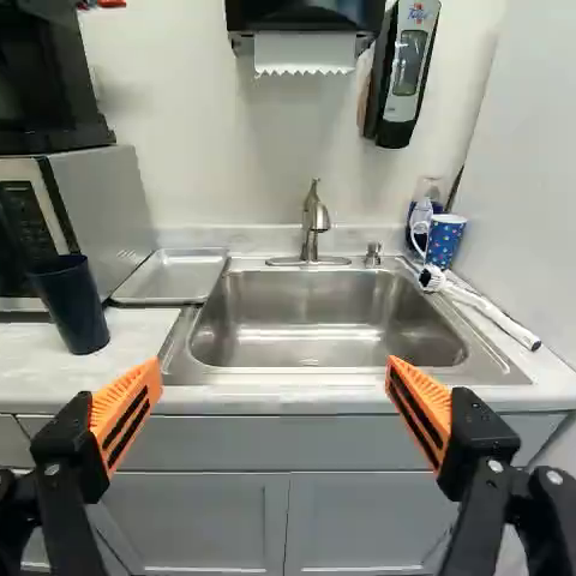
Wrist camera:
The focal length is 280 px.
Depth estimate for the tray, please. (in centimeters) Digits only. 74.0
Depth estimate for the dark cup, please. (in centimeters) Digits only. 44.6
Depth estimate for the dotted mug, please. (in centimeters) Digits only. 71.2
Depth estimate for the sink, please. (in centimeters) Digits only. 82.6
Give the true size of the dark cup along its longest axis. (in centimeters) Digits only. 17.1
